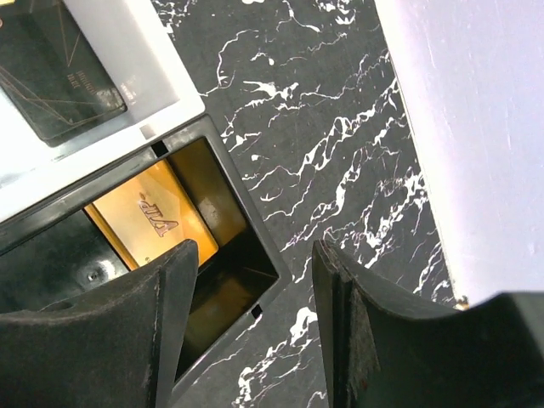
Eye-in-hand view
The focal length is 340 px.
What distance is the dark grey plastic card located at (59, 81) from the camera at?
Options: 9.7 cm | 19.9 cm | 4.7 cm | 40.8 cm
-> 19.9 cm
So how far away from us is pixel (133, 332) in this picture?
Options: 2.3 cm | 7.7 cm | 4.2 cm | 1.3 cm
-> 7.7 cm
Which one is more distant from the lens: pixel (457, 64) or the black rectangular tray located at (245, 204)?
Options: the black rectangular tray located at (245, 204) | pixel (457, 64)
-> pixel (457, 64)
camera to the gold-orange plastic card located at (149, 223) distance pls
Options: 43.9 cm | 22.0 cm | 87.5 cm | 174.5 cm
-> 22.0 cm
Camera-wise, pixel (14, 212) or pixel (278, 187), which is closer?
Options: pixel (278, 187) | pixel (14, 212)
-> pixel (14, 212)
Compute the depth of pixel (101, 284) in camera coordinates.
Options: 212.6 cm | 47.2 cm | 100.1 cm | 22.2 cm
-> 22.2 cm
